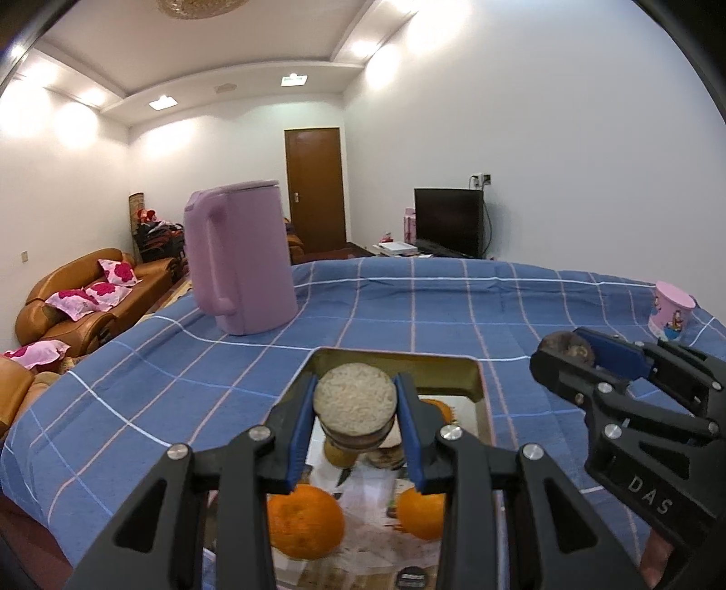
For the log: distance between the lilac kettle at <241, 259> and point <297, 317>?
Approximately 12.9 centimetres
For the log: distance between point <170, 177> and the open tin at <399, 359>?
Approximately 461.3 centimetres
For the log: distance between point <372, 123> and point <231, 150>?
Approximately 216.8 centimetres
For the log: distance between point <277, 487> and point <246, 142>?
Approximately 456.8 centimetres
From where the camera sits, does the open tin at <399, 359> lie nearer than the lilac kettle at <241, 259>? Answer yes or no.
Yes
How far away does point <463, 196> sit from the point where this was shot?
Approximately 154.9 centimetres
